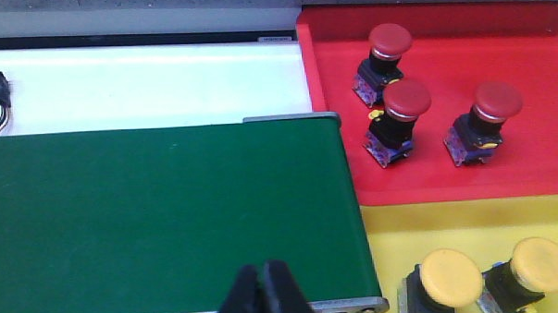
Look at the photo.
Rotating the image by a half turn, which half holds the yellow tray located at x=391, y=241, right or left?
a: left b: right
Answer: a
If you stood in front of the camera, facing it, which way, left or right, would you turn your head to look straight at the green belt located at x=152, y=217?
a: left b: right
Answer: b
